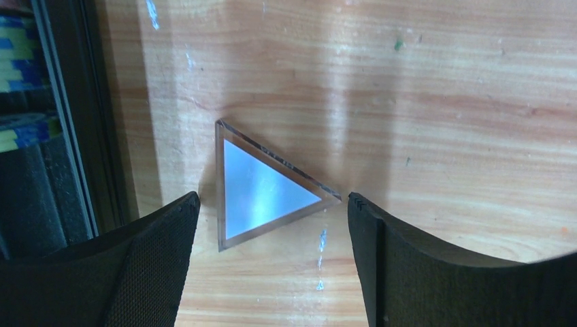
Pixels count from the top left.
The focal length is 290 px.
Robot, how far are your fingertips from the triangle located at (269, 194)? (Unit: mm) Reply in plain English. Distance from the fingertips to the triangle located at (269, 194): 4 mm.
